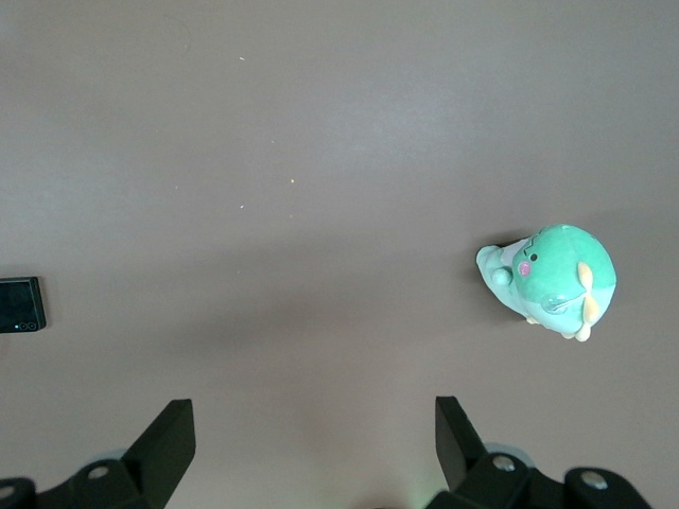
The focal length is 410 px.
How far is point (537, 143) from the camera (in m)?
0.574
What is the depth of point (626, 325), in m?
0.622
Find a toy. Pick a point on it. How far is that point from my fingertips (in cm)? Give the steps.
Where the fingertips would meet: pixel (315, 405), depth ≈ 16.4 cm
Toy: pixel (555, 276), depth ≈ 43.7 cm
Forward = object depth − fingertip depth = 43.7 − 16.4 = 27.3 cm
Right of the fingertips ≈ 23.9 cm
Down from the fingertips ≈ -3.8 cm
Distance = √(forward² + right² + down²) = √(27.3² + 23.9² + (-3.8)²) = 36.5 cm
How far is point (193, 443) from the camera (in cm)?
16.0
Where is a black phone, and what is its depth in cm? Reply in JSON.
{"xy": [22, 312], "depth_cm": 61.8}
